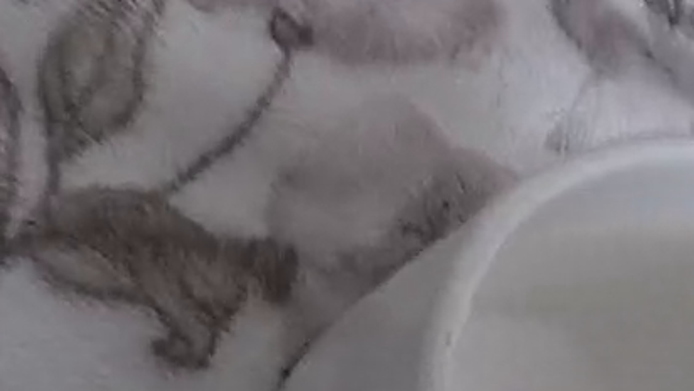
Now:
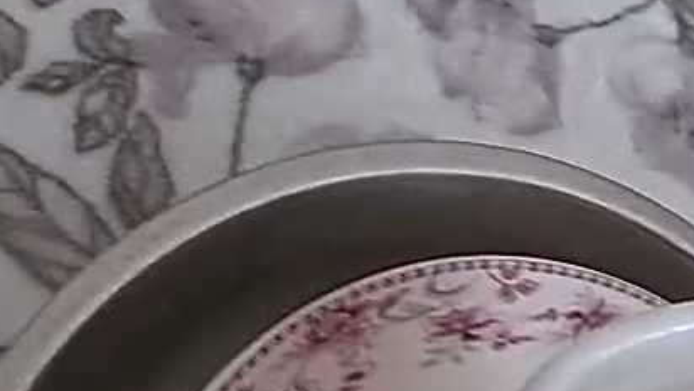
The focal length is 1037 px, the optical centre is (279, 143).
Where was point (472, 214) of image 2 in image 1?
out of view
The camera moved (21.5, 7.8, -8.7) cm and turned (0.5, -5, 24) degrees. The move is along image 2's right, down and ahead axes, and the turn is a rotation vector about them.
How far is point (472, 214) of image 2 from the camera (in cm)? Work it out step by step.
Match in image 1: out of view, so can't triangulate
Depth by eye ≈ 22.8 cm
